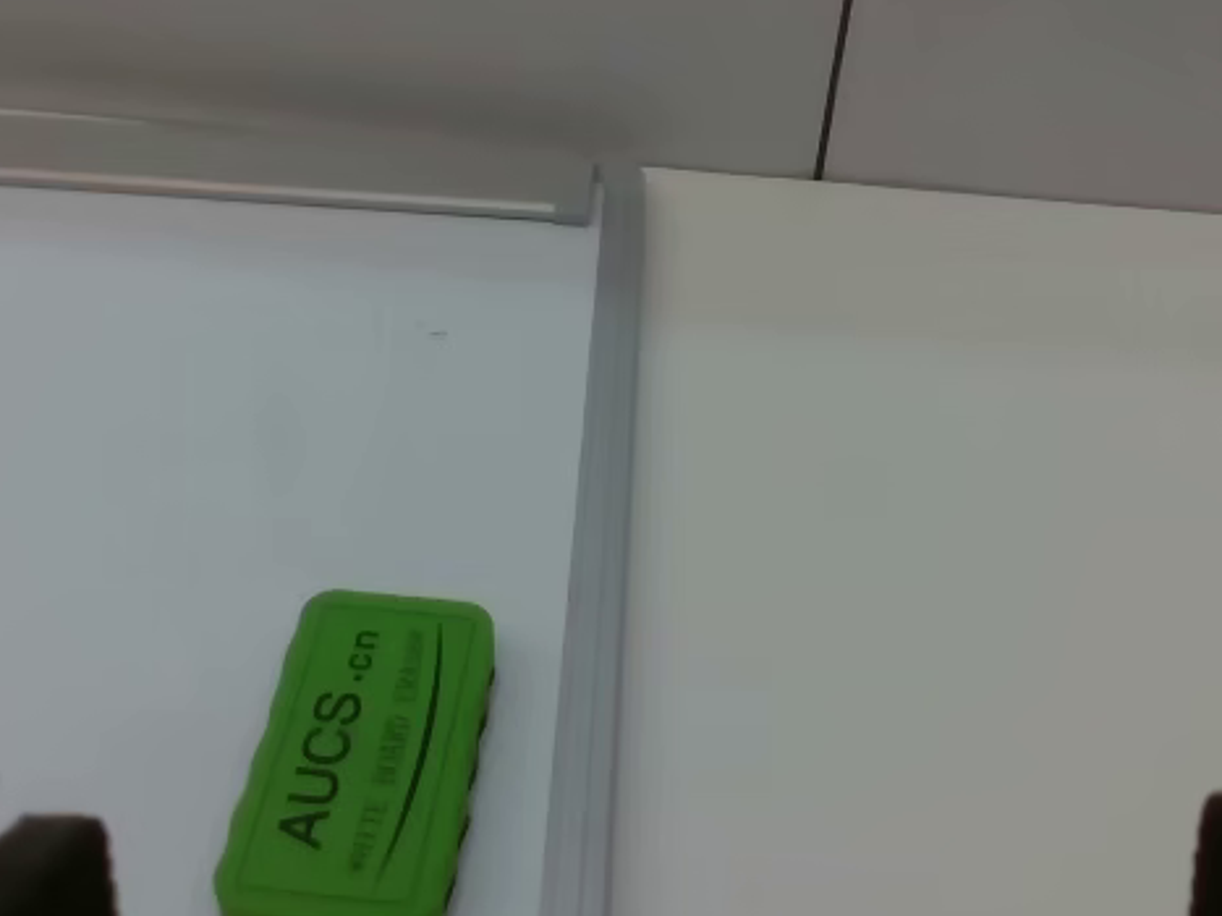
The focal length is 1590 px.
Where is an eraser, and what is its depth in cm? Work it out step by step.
Pixel: (362, 770)
Edge pixels: (255, 755), (470, 802)
Apparent size = sqrt((470 - 255)^2 + (802 - 755)^2) = 220 px
True size: about 5.9 cm
Distance = focal length * true size / apparent size = 1590 * 5.9 / 220 = 42.6 cm
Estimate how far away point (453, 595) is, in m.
0.486
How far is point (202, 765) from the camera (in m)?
0.444
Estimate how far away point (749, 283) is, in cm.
59.2
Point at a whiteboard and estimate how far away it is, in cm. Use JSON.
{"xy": [163, 372], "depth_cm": 54.8}
